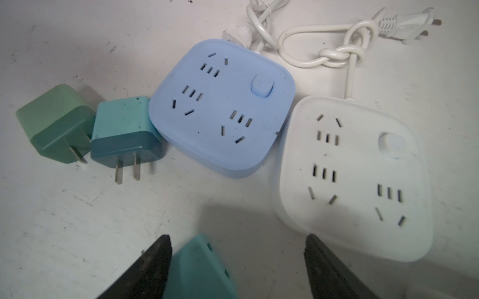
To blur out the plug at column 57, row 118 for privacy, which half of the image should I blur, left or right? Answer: left
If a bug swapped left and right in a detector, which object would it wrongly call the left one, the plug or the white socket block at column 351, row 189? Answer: the white socket block
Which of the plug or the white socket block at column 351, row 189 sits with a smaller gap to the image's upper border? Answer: the plug
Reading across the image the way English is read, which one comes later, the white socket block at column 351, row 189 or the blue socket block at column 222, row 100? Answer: the white socket block
